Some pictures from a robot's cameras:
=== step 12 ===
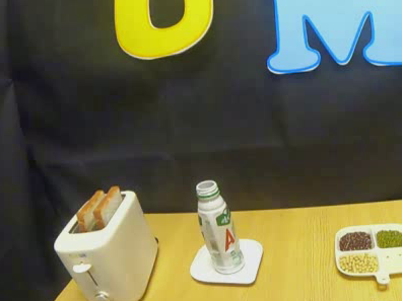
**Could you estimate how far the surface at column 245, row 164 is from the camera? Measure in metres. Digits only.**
0.706

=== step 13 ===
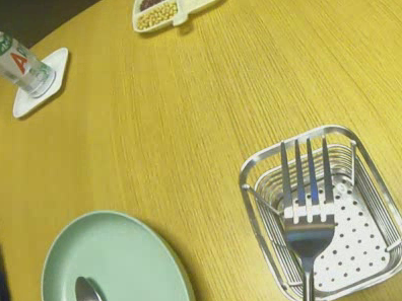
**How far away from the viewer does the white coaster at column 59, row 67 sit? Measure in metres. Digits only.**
0.551

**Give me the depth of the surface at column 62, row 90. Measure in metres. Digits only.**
0.528

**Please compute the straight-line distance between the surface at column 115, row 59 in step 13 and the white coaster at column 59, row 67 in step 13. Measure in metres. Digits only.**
0.140

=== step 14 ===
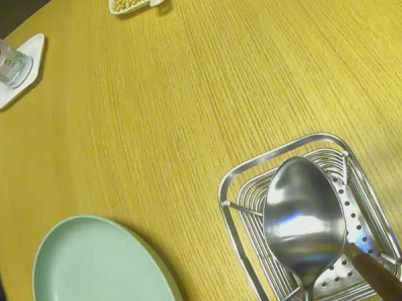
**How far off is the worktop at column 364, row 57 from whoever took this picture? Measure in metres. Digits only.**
0.262

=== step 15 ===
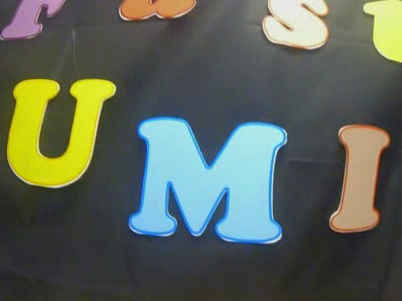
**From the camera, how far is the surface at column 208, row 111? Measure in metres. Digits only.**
0.690

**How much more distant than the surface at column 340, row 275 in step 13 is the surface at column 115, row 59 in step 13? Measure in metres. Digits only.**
0.285

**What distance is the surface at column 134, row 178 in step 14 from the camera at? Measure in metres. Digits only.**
0.323

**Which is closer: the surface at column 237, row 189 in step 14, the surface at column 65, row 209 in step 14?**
surface at column 237, row 189 in step 14

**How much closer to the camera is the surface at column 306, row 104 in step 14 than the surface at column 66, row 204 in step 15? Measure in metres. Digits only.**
0.400

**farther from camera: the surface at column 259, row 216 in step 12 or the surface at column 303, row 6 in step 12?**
surface at column 259, row 216 in step 12

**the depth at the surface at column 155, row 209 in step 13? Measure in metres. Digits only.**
0.324

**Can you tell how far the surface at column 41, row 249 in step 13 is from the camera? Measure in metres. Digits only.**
0.378

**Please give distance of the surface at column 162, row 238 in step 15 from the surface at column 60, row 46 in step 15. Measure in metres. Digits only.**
0.563

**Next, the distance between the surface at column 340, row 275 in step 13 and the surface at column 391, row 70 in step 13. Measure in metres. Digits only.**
0.234

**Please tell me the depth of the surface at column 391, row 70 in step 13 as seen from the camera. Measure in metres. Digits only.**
0.280

